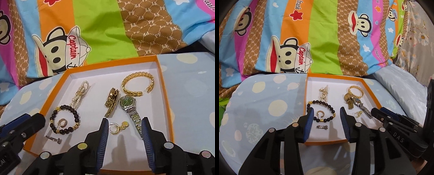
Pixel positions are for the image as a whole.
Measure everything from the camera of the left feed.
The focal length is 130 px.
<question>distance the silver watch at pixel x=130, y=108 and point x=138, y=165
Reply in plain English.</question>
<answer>Straight-line distance, the silver watch at pixel x=130, y=108 to point x=138, y=165: 3.4 in.</answer>
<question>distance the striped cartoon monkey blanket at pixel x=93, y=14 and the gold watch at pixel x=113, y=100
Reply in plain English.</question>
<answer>Straight-line distance, the striped cartoon monkey blanket at pixel x=93, y=14 to the gold watch at pixel x=113, y=100: 11.4 in.</answer>
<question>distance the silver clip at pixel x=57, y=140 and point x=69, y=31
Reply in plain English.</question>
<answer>Straight-line distance, the silver clip at pixel x=57, y=140 to point x=69, y=31: 13.2 in.</answer>
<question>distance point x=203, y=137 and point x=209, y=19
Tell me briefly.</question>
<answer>Straight-line distance, point x=203, y=137 to point x=209, y=19: 14.0 in.</answer>
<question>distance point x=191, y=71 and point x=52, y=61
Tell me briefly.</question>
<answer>Straight-line distance, point x=191, y=71 to point x=52, y=61: 15.5 in.</answer>
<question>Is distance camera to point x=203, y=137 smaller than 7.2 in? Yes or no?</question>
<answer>Yes.</answer>
